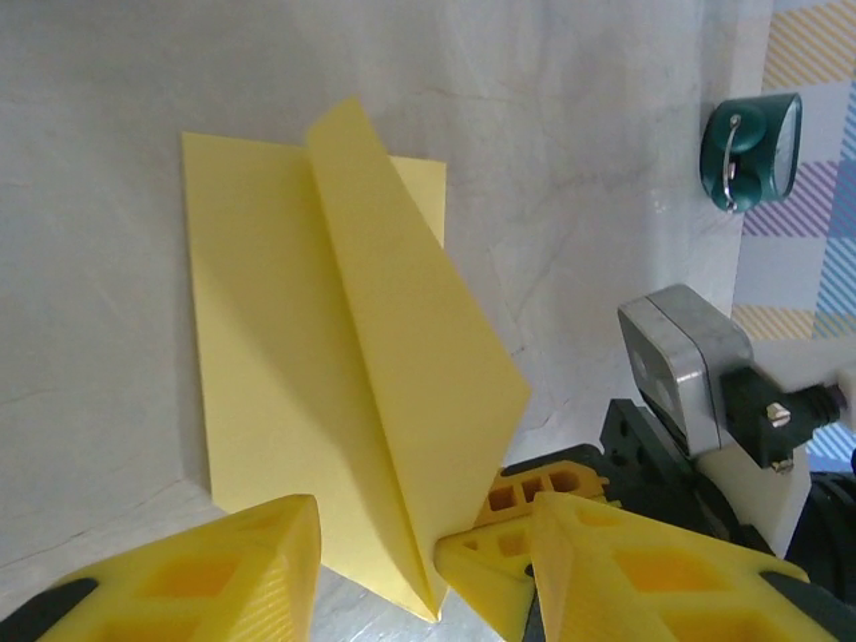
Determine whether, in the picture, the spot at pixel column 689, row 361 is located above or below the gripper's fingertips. The spot at pixel column 689, row 361 appears above the gripper's fingertips in the picture.
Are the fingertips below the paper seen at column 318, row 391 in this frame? Yes.
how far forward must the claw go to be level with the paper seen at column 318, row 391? Looking down the gripper's axis, the fingertips are behind the paper by 6.9 cm.
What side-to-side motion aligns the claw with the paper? Lining my fingers up with the paper takes a sideways move of 3.2 cm to the left.
